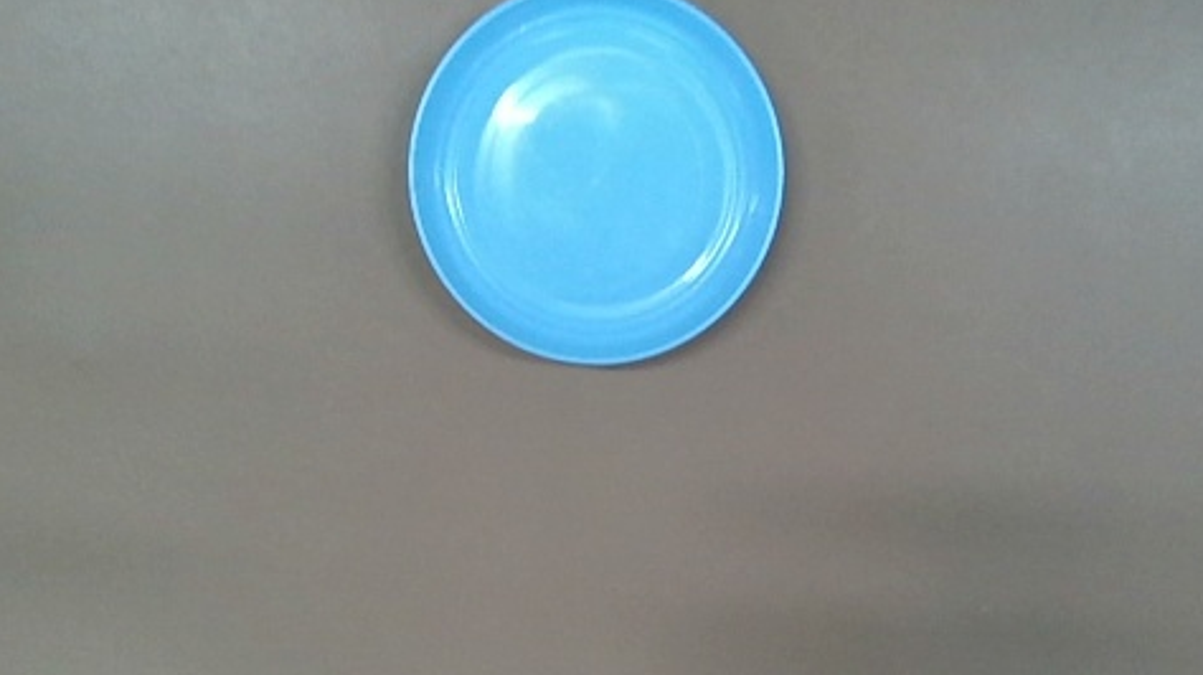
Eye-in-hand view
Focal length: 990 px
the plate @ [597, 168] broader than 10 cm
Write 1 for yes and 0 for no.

1

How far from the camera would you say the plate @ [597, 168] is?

About 53.5 cm.

